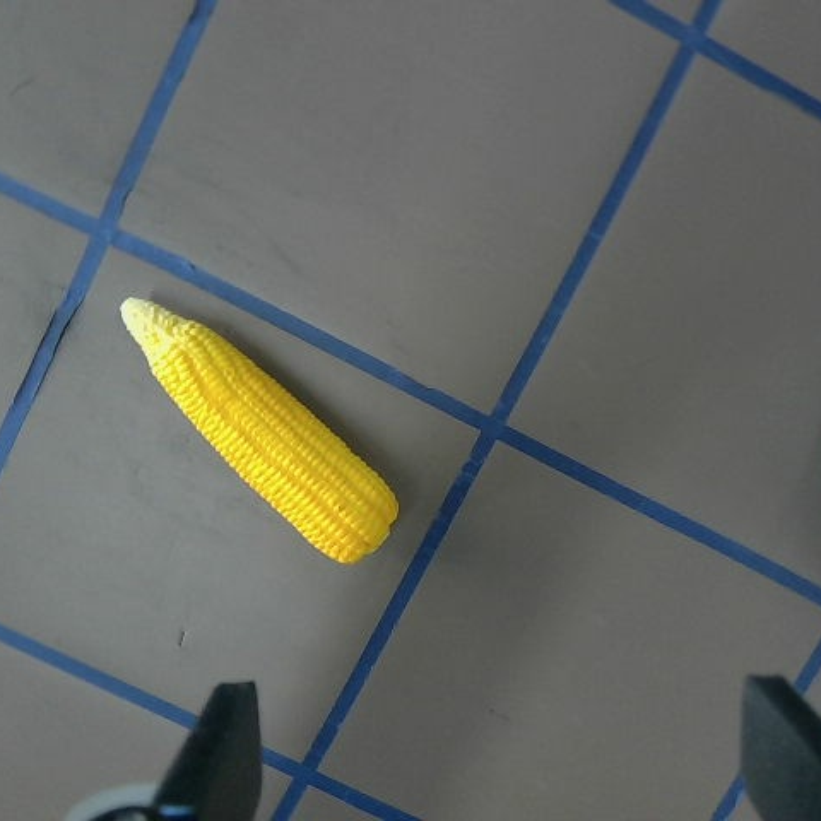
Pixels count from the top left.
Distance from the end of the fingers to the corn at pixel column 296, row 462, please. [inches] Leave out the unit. 10.2
